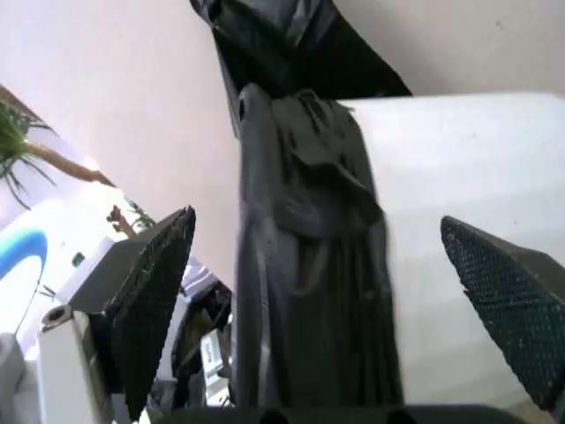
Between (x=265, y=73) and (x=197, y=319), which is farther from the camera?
(x=197, y=319)

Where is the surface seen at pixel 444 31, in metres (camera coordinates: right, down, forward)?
(0.213, -0.177, 0.363)

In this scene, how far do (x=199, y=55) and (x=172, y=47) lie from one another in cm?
5.6

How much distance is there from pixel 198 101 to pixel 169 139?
13.4cm

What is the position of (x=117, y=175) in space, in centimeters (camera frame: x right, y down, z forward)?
(-44.9, -8.5, 80.3)

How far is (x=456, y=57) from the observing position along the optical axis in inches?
14.73

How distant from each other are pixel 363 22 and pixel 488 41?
0.155m

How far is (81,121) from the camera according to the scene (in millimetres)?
734

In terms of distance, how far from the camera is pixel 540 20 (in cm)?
32.5

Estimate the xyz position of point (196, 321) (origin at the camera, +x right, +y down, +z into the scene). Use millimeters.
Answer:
(-375, 364, 1318)

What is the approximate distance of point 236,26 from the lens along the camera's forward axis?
41.6cm

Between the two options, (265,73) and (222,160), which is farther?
(222,160)

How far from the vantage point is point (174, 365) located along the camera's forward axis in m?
1.220

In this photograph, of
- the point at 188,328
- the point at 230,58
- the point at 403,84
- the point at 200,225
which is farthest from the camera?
the point at 188,328

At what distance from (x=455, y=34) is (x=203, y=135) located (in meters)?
0.460

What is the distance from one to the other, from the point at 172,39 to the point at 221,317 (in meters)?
0.890

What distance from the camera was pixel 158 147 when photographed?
2.249 feet

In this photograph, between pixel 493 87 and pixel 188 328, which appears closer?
pixel 493 87

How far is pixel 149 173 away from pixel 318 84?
1.728 feet

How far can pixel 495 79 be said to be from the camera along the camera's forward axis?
0.371 m

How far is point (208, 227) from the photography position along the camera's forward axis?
0.775m

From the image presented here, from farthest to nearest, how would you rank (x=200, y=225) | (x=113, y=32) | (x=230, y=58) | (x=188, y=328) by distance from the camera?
(x=188, y=328) → (x=200, y=225) → (x=113, y=32) → (x=230, y=58)

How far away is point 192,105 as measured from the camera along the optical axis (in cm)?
57.9
